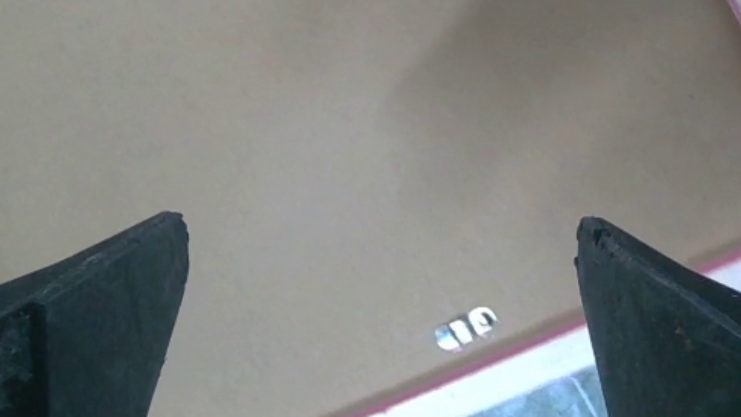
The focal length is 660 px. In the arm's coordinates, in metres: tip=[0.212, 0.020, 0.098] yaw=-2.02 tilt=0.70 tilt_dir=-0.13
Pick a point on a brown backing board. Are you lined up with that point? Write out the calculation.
Brown backing board: pixel (219, 2)
Spot straight below the gripper: (456, 143)
Offset right in the picture ≈ -0.088 m
Offset up in the picture ≈ 0.050 m
Picture right, in the arm's axes = (cos(yaw), sin(yaw)) = (cos(-2.02), sin(-2.02)) = (-0.434, -0.901)
Picture up, in the arm's axes = (-sin(yaw), cos(yaw)) = (0.901, -0.434)
Move = offset right * picture right + offset up * picture up = -0.088 * (-0.434, -0.901) + 0.050 * (0.901, -0.434) = (0.083, 0.058) m
Target = tip + move = (0.212, 0.020) + (0.083, 0.058) = (0.295, 0.078) m
Distance to move = sqrt(0.083^2 + 0.058^2) = 0.101 m
Lined up (within 0.02 m)? 0.101 >= 0.02, so no
